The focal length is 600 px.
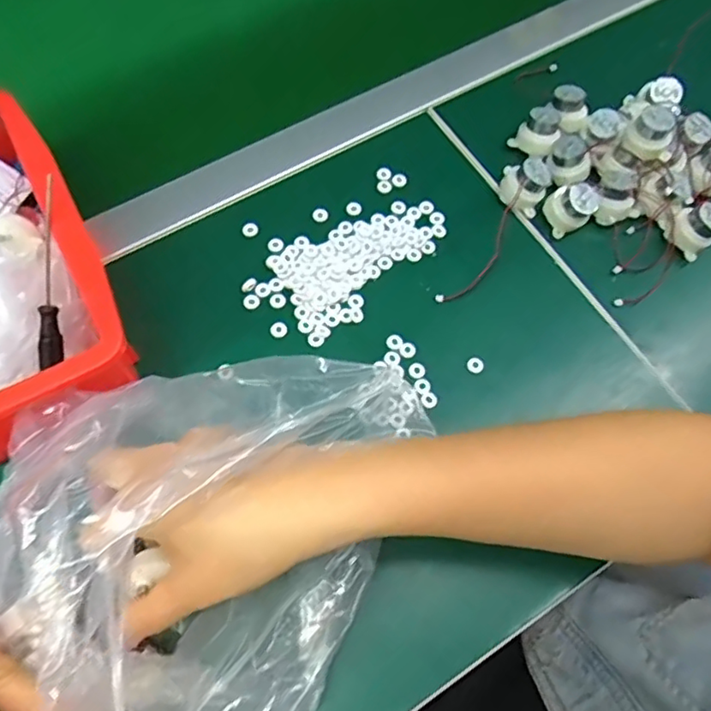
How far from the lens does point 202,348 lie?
0.409 metres

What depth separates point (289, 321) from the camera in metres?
0.418

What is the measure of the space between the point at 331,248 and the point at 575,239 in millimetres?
183

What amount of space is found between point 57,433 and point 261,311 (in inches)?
6.11

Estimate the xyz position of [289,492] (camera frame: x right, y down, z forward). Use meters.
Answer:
(-0.030, 0.062, 0.272)

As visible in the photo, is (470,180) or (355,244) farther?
(470,180)

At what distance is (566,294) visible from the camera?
1.439 ft

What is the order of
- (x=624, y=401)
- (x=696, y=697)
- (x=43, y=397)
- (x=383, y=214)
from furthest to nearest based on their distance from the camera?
(x=383, y=214) → (x=624, y=401) → (x=43, y=397) → (x=696, y=697)

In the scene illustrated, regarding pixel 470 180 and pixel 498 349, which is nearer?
pixel 498 349

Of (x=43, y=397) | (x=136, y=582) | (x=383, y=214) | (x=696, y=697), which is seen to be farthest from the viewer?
(x=383, y=214)

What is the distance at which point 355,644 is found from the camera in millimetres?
355

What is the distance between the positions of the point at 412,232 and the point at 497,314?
8.7cm

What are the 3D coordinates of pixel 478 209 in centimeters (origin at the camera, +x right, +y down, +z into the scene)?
(9.5, -11.3, 46.6)

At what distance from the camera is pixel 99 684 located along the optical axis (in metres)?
0.233

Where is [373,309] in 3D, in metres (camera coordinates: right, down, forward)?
(0.012, -0.032, 0.424)

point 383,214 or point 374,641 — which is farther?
point 383,214

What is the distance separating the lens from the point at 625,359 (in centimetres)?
41.9

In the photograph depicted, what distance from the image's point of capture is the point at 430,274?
1.437 ft

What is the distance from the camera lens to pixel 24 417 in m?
0.326

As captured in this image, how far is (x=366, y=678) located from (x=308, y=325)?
222mm

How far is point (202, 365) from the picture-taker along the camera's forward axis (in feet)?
1.328

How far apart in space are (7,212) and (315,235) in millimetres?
204

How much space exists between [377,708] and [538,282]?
0.299 meters
